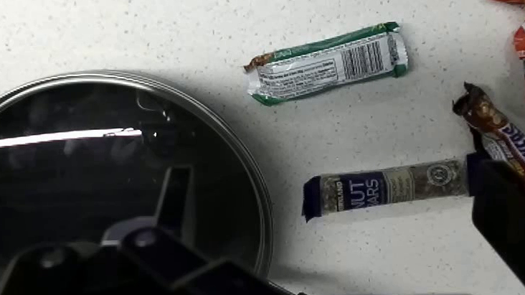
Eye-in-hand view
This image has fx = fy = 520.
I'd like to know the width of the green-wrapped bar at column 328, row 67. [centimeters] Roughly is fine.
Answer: 4
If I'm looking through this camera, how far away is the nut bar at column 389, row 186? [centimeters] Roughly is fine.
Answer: 46
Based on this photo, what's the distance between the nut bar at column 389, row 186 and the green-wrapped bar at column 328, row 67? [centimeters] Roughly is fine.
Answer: 12
